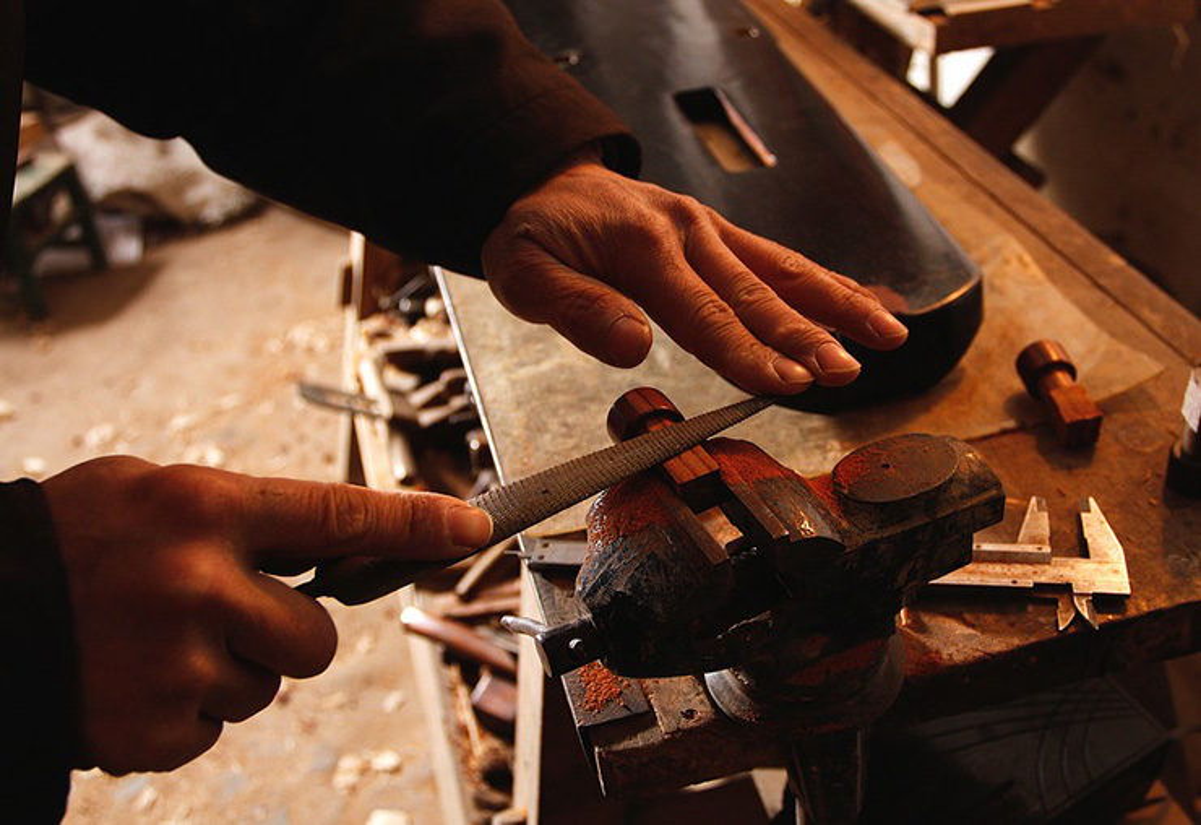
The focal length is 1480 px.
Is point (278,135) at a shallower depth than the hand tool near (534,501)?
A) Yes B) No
B)
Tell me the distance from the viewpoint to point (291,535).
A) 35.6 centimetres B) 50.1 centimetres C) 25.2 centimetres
B)
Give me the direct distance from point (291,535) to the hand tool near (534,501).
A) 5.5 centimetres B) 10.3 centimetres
B)
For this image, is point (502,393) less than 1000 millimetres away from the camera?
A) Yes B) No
A)
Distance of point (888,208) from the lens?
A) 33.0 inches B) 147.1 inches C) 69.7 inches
A)
